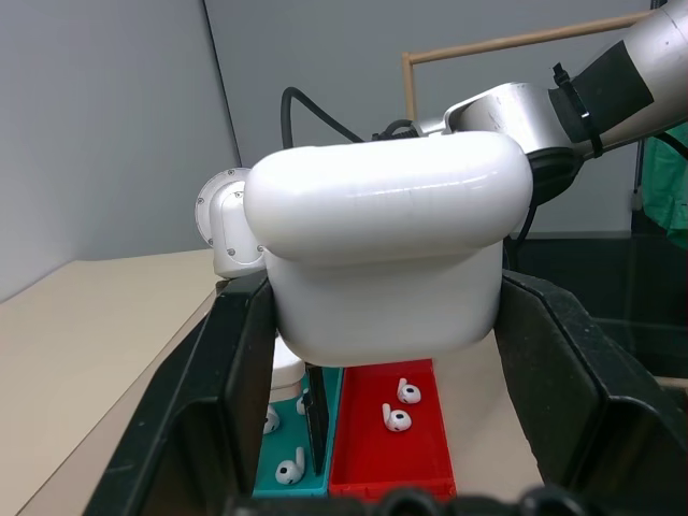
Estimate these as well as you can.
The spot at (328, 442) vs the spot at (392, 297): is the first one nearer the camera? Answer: nope
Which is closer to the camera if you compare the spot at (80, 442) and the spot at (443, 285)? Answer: the spot at (443, 285)
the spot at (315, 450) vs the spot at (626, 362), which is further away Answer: the spot at (315, 450)
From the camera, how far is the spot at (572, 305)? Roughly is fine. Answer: 8 centimeters
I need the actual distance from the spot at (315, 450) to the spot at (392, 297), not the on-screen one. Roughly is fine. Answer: 23 centimeters
